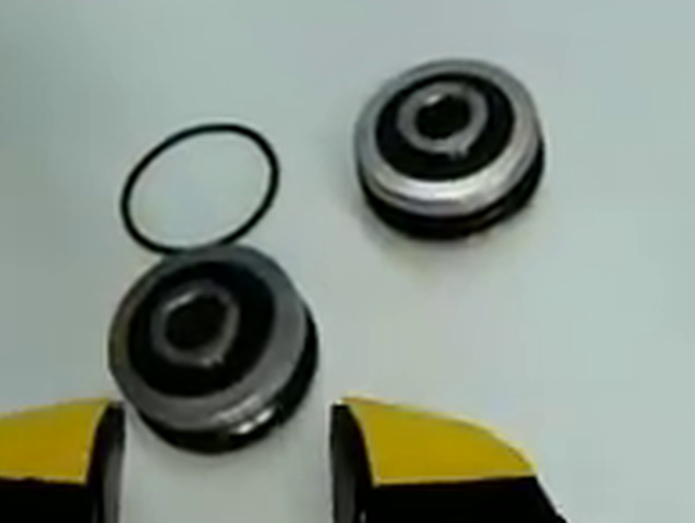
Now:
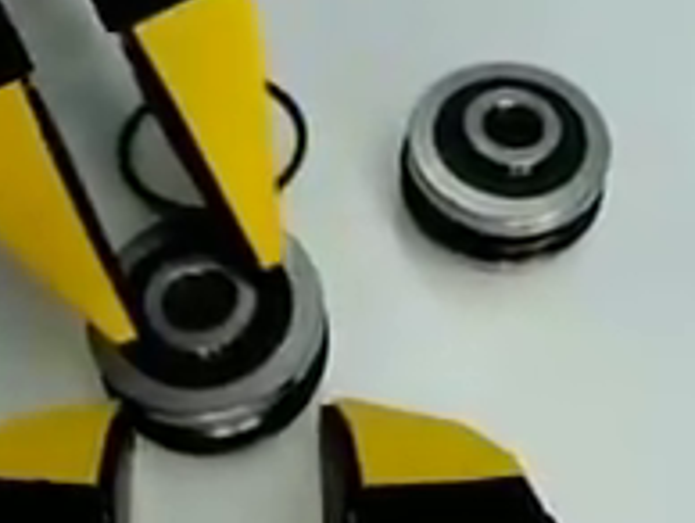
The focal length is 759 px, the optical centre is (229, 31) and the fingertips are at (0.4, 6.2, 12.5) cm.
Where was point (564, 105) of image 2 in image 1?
[489, 87]
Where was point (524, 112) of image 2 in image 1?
[452, 103]
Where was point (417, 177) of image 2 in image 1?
[369, 179]
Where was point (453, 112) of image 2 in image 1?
[390, 117]
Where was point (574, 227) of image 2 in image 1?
[516, 195]
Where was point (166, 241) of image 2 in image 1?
[165, 276]
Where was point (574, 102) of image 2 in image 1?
[498, 81]
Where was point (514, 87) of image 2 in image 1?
[441, 82]
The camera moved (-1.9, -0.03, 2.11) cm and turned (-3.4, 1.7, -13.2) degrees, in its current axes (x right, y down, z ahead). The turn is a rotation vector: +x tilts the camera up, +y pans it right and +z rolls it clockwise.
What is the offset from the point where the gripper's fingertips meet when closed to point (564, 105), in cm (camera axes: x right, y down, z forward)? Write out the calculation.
In image 1: (489, 87)
Lens distortion: too large to triangulate
Depth by eye ≈ 14.3 cm
Right of the camera ≈ 6.8 cm
Down from the camera ≈ 1.5 cm
Offset = (right, down, depth) - fingertips = (6.8, 1.5, 14.3) - (0.4, 6.2, 12.5) = (6.4, -4.7, 1.8) cm
Is that point where the fingertips would close? no
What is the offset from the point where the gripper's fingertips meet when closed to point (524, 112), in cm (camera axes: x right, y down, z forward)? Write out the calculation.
In image 1: (452, 103)
Lens distortion: too large to triangulate
Depth by eye ≈ 14.3 cm
Right of the camera ≈ 5.9 cm
Down from the camera ≈ 1.6 cm
Offset = (right, down, depth) - fingertips = (5.9, 1.6, 14.3) - (0.4, 6.2, 12.5) = (5.5, -4.6, 1.8) cm
Is that point where the fingertips would close? no
